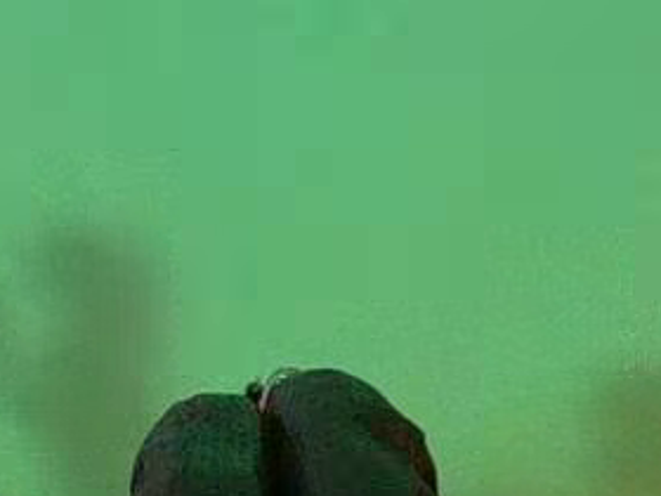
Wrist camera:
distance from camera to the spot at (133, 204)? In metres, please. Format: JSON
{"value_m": 0.317}
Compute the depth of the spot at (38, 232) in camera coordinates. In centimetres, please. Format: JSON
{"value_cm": 35.1}
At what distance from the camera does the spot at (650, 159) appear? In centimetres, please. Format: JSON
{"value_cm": 22.0}
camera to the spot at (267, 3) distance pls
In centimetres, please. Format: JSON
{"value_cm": 25.8}
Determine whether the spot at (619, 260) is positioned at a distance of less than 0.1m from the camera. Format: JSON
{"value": false}
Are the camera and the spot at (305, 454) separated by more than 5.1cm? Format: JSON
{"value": true}
